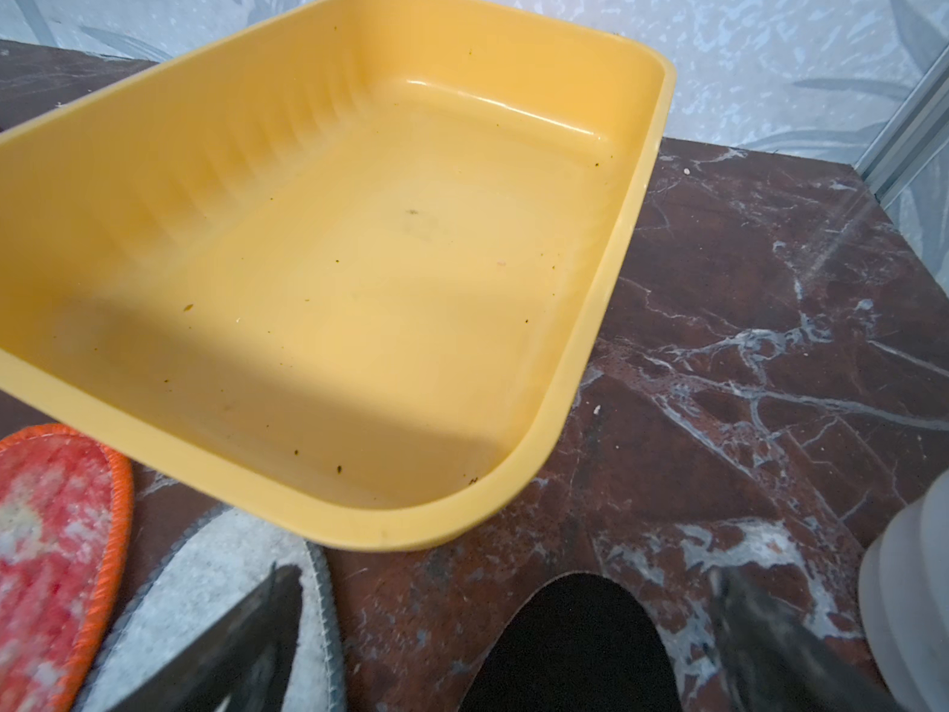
How far does the TCP still need to travel forward to reach the level of the black insole? -> 1.9 cm.
How far do I need to slide sideways to line up with the black insole? -> Right by 2.5 cm.
The black insole relative to the end effector axis, up/down, as seen from the wrist camera? -> Down by 6.0 cm.
